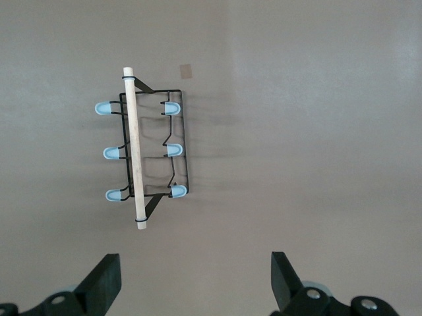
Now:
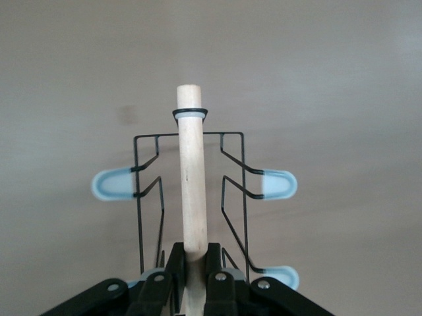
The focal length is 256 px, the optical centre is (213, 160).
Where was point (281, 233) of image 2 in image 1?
[285, 179]
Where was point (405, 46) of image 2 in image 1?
[401, 51]
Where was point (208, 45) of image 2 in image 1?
[254, 27]
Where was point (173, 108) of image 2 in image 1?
[220, 71]
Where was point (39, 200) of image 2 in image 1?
[107, 126]
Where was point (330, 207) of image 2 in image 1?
[325, 165]
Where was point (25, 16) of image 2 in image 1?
out of view
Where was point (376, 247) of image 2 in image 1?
[354, 201]
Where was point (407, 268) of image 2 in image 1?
[373, 220]
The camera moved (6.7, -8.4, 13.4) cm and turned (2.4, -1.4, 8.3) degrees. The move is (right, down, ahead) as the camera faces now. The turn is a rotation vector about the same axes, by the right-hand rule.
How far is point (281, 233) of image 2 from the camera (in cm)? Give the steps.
Same point in image 1: (285, 179)
Lens distortion: small
Corrected for the turn = (285, 179) rotated by (-2.4, 1.4, -8.3) degrees = (295, 179)
Disparity in y = 179 - 233 = -54 px
Pixels from centre = 179 - 160 = 19 px
Depth = (focal length × move down - pixels from centre × move ahead) / disparity = (256 × (-8.4) - 19 × 13.4) / (-54) = (-2150.4 - 254.6) / (-54) = -2405 / (-54) = 44.5 cm
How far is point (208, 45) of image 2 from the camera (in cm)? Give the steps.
Same point in image 1: (254, 27)
Lens distortion: small
Corrected for the turn = (254, 27) rotated by (-2.4, 1.4, -8.3) degrees = (241, 35)
Disparity in x = 241 - 208 = 33 px
Pixels from centre = 241 - 213 = 28 px
Depth = (focal length × move right - pixels from centre × move ahead) / disparity = (256 × 6.7 - 28 × 13.4) / 33 = (1715.2 - 375.2) / 33 = 1340 / 33 = 40.6 cm
